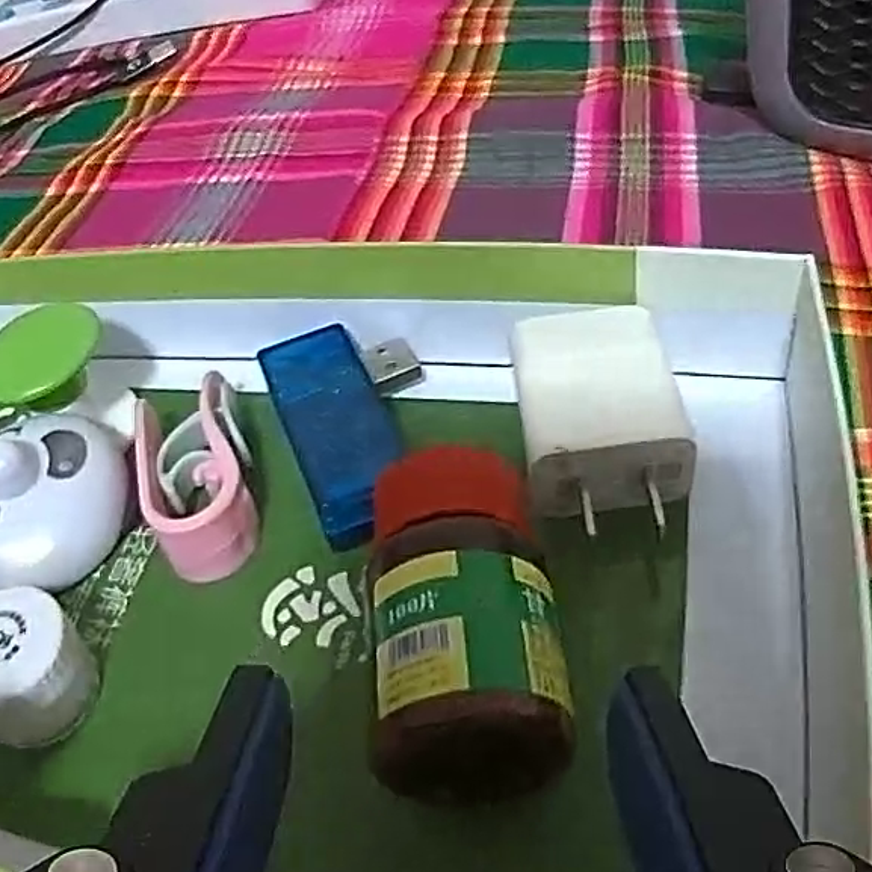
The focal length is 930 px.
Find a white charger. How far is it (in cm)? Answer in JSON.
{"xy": [594, 413], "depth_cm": 17.6}
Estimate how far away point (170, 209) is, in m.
0.295
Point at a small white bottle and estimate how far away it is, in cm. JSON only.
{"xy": [11, 661], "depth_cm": 15.3}
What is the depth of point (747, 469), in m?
0.186
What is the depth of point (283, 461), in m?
0.205
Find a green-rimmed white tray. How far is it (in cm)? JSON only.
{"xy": [827, 590], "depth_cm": 14.6}
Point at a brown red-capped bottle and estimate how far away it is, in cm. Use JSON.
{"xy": [467, 614], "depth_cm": 13.5}
